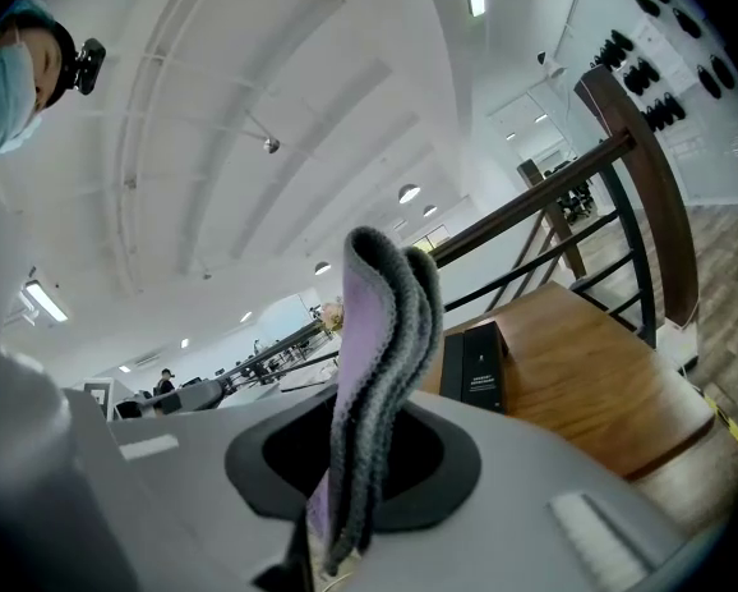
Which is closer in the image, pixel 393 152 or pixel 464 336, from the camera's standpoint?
pixel 464 336

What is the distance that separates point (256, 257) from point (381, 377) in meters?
6.227

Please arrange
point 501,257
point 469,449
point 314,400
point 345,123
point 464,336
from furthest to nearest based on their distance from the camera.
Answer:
1. point 345,123
2. point 501,257
3. point 464,336
4. point 314,400
5. point 469,449

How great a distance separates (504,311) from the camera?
617 mm

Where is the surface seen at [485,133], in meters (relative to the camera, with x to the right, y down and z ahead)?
(1.918, -2.595, 2.308)

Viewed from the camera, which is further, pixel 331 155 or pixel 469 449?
pixel 331 155

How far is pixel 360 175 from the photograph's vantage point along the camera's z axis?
432.3 cm

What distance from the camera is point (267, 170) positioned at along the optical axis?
118.55 inches

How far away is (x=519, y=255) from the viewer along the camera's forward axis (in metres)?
1.751

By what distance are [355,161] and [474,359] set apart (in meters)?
4.743

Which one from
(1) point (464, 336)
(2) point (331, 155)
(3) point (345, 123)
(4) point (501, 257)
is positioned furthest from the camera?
(2) point (331, 155)

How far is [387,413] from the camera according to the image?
7.4 cm

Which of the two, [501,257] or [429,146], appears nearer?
[501,257]

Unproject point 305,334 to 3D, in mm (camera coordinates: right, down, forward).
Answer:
(-426, 261, 1257)

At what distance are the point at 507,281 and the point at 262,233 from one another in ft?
17.292

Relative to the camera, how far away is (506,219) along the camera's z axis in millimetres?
641

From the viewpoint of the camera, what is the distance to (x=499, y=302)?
1.858m

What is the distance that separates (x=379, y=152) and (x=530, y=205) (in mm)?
4402

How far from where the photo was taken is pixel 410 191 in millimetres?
3781

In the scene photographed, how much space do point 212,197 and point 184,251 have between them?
64.54 inches

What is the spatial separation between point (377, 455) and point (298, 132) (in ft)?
13.229

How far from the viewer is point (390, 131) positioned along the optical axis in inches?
132.84

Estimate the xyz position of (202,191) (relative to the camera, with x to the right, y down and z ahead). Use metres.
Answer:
(-2.906, -1.837, 2.468)
